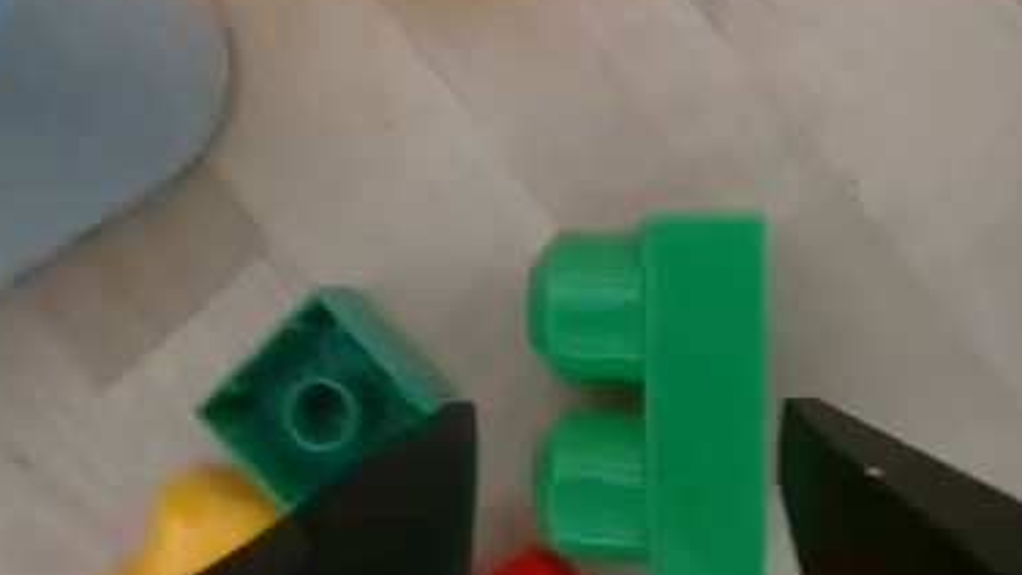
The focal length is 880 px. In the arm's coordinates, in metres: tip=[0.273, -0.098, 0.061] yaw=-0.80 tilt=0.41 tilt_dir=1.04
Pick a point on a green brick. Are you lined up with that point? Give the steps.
Green brick: at (660, 442)
Where the gripper would land: (630, 404)
Offset right in the image: about 0.005 m
Offset up in the image: about -0.005 m
Image right, in the arm's axes = (cos(yaw), sin(yaw)) = (cos(-0.80), sin(-0.80)) = (0.697, -0.717)
Image up, in the arm's axes = (-sin(yaw), cos(yaw)) = (0.717, 0.697)
Move = offset right * image right + offset up * image up = 0.005 * (0.697, -0.717) + (-0.005) * (0.717, 0.697) = (0.000, -0.007) m
Goal = tip + move = (0.273, -0.098) + (0.000, -0.007) = (0.273, -0.105) m
Length of the move = sqrt(0.000^2 + (-0.007)^2) = 0.007 m
Lined up (within 0.02 m)? 0.007 < 0.02, so yes
